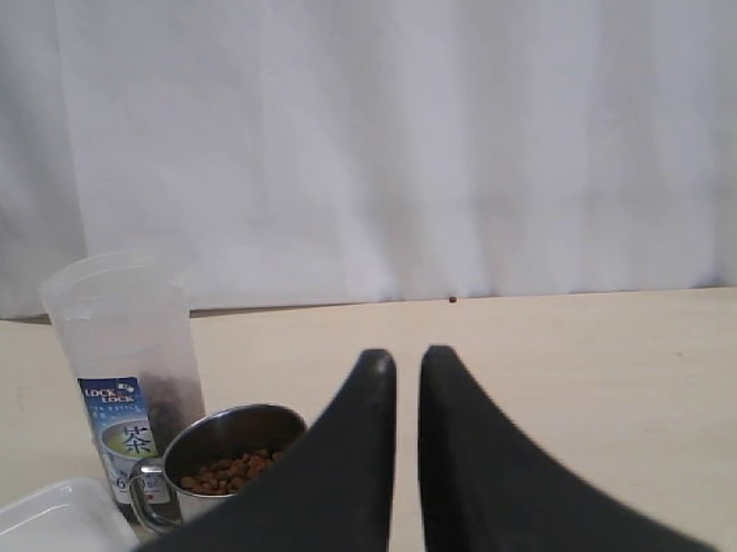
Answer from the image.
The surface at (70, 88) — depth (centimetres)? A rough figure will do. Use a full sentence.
Looking through the camera, the surface at (70, 88) is about 65 centimetres away.

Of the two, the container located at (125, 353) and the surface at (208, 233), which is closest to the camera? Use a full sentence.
Out of the container located at (125, 353) and the surface at (208, 233), closest to the camera is the container located at (125, 353).

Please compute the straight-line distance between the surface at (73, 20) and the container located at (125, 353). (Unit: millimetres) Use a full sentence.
The estimated distance from the container located at (125, 353) to the surface at (73, 20) is 390 millimetres.

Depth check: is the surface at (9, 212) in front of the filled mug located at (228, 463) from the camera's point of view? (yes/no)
no

